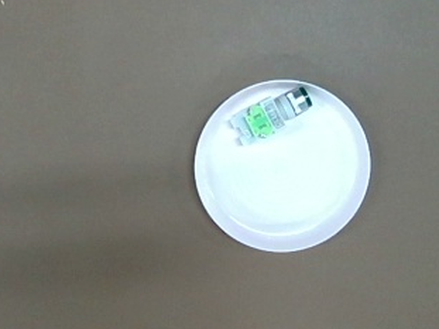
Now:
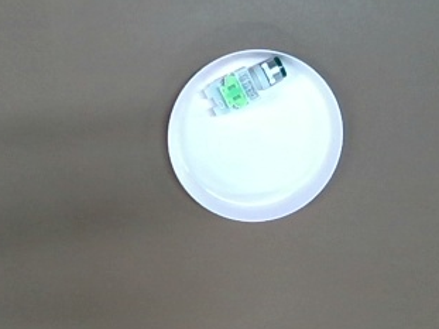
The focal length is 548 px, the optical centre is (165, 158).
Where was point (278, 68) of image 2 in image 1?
[304, 98]
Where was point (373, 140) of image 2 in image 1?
[402, 170]
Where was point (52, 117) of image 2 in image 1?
[82, 147]
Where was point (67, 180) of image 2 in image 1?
[95, 208]
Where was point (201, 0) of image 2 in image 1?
[227, 33]
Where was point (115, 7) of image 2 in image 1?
[143, 41]
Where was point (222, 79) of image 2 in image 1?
[248, 109]
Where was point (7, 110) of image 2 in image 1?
[39, 140]
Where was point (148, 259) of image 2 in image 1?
[175, 289]
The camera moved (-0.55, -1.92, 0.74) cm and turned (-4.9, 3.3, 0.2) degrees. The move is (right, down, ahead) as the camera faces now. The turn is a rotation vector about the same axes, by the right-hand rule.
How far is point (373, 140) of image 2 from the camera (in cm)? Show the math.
Same point in image 1: (402, 170)
Lens distortion: small
With the camera's turn undone = (402, 170) rotated by (4.9, -3.3, -0.2) degrees = (366, 123)
Disparity in y = 123 - 140 = -17 px
Pixels from centre = 123 - 158 = -35 px
Depth = (focal length · move down - pixels from centre · move ahead) / disparity = (548 · (-1.92) - (-35) · 0.74) / (-17) = (-1052.16 - (-25.9)) / (-17) = -1026.26 / (-17) = 60.4 cm
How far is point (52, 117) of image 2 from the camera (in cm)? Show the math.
Same point in image 1: (82, 147)
Lens distortion: small
With the camera's turn undone = (82, 147) rotated by (4.9, -3.3, -0.2) degrees = (49, 100)
Disparity in y = 100 - 117 = -17 px
Pixels from centre = 100 - 158 = -58 px
Depth = (focal length · move down - pixels from centre · move ahead) / disparity = (548 · (-1.92) - (-58) · 0.74) / (-17) = (-1052.16 - (-42.92)) / (-17) = -1009.24 / (-17) = 59.4 cm
